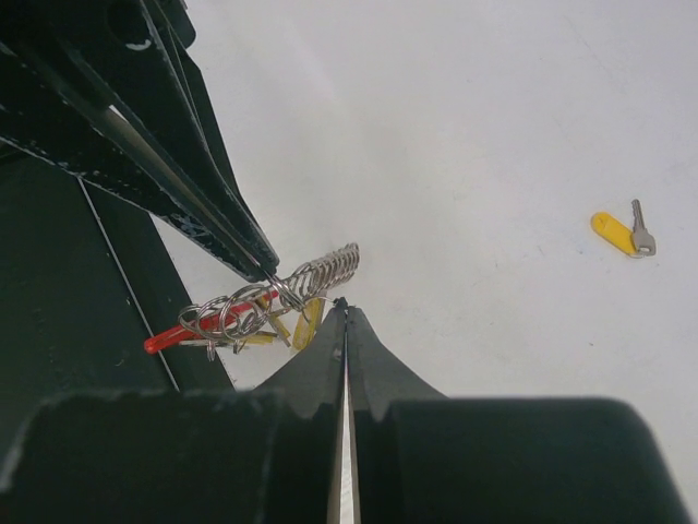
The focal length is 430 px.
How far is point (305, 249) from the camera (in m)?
0.332
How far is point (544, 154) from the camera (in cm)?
38.3
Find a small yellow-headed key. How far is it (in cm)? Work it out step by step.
Pixel: (604, 224)
Edge pixels: (593, 216), (634, 246)
Apparent size = √((634 - 593)² + (246 - 216)²) = 51 px
True size ≈ 4.3 cm
Depth = focal length · true size / apparent size = 430 · 4.3 / 51 = 36.3 cm
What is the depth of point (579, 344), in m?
0.339
